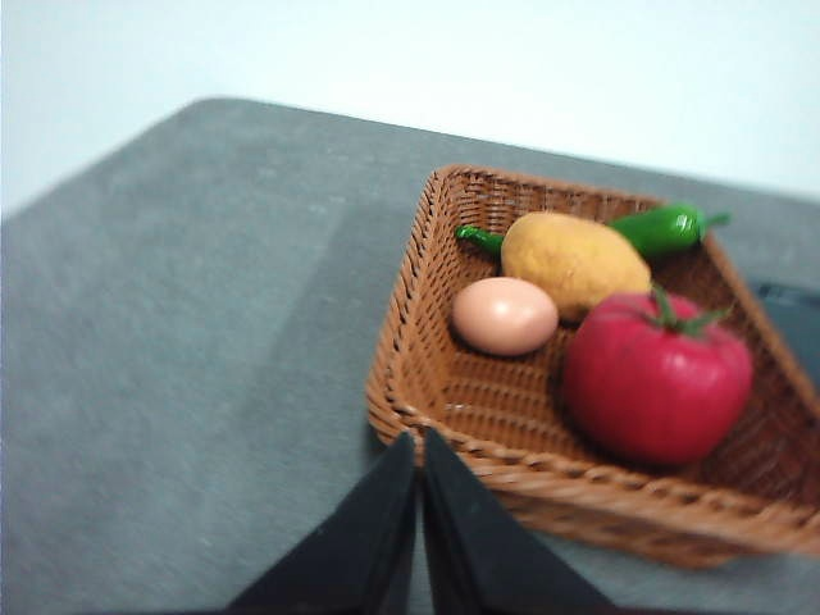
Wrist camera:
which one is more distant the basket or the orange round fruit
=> orange round fruit
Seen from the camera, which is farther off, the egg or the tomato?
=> egg
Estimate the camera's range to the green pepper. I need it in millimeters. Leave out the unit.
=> 383
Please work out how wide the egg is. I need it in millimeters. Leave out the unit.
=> 61
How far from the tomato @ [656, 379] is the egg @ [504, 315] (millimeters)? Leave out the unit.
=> 89
